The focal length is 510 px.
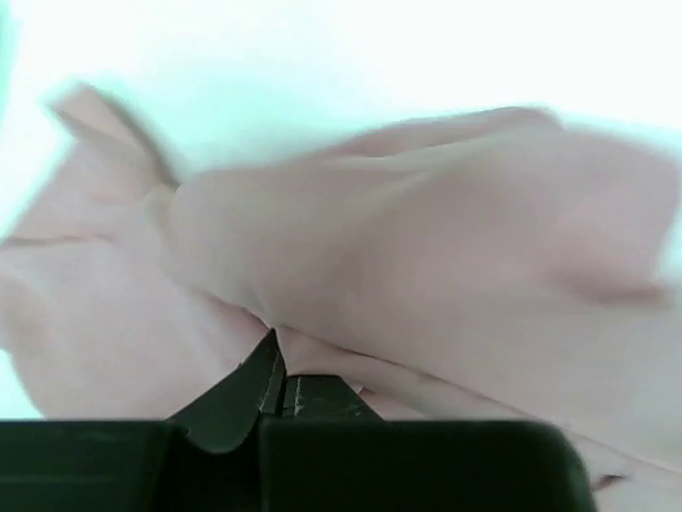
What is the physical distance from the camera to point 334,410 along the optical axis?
0.084m

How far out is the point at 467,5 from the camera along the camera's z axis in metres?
0.244

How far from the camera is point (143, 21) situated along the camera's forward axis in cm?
27.0

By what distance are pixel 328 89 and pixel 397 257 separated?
9.6cm

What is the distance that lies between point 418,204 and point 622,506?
0.619ft

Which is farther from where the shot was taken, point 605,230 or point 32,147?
point 32,147

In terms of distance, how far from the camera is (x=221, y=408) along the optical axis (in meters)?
0.084

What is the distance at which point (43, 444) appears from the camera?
0.032 metres

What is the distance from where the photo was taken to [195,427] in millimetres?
74

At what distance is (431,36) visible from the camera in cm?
25.0

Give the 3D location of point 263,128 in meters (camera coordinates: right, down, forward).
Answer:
(-0.042, -0.069, 0.274)

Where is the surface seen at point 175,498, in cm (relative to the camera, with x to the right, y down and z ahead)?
(-1.4, 2.0, 4.0)

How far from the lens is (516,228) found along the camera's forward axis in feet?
0.770

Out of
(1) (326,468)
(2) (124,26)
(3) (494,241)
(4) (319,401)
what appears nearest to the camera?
(1) (326,468)

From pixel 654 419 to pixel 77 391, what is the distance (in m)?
0.336

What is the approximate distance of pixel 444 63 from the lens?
0.252m

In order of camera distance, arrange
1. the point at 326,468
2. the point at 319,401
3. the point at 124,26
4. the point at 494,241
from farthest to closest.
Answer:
the point at 124,26
the point at 494,241
the point at 319,401
the point at 326,468

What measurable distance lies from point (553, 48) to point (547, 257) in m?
0.097

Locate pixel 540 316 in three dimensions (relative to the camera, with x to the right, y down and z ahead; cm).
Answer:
(9.4, 2.9, 24.3)

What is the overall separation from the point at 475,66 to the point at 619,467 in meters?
0.210

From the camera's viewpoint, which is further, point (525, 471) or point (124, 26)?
point (124, 26)

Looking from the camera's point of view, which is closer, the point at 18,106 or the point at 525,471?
the point at 525,471

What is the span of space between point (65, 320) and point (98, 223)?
70 mm
